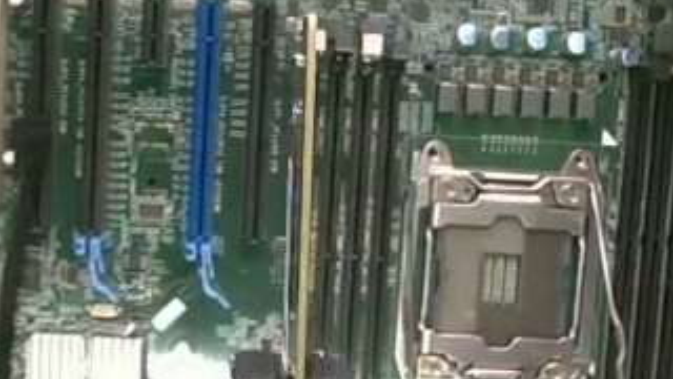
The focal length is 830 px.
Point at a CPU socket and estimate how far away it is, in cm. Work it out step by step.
Pixel: (497, 297)
Edge pixels: (401, 271), (599, 282)
Size in the image = √((599 - 401)² + (282 - 271)²) = 198 px
True size ≈ 7.7 cm
Depth = focal length · true size / size in the image = 830 · 7.7 / 198 = 32.3 cm
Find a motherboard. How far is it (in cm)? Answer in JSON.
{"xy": [493, 81], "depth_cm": 31.6}
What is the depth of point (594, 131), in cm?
31.7
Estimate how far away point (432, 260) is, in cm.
31.8
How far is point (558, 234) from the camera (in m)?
0.317
